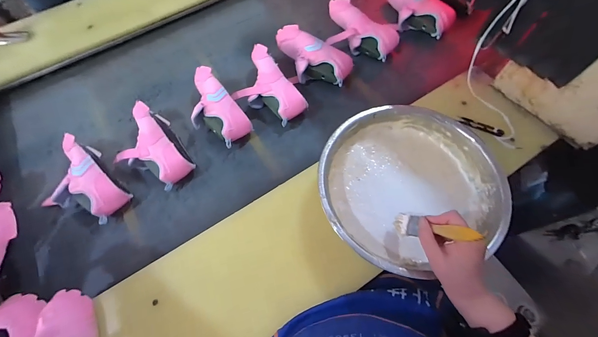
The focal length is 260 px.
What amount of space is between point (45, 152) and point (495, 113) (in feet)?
3.910

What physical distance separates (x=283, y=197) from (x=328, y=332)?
272mm

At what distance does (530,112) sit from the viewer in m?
0.655

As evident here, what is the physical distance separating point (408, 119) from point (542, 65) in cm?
32.3

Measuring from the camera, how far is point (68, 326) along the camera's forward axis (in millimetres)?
464

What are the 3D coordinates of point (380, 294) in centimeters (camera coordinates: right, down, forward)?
(14.9, 22.9, 47.8)

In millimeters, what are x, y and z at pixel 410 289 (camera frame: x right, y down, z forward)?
(209, 227, 493)

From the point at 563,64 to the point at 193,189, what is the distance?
2.851 feet

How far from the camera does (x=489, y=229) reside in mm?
463

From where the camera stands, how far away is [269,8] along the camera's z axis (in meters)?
0.961

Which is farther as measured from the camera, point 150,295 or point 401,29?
point 401,29

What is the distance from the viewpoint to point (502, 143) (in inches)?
24.34

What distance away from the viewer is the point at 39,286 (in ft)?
1.886

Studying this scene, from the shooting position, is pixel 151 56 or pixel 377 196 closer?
pixel 377 196

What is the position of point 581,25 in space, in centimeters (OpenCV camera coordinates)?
(54.1, -27.4, 50.2)

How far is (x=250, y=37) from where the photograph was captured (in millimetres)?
918

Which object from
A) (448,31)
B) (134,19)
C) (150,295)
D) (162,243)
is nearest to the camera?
(150,295)

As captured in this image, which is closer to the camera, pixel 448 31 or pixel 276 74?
pixel 276 74

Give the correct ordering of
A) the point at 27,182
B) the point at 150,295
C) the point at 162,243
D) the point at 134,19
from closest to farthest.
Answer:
the point at 150,295 → the point at 162,243 → the point at 27,182 → the point at 134,19

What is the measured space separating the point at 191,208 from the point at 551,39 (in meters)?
0.865

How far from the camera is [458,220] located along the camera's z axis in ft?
1.235

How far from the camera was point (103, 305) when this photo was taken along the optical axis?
1.639ft

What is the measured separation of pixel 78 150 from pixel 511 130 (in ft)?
3.440
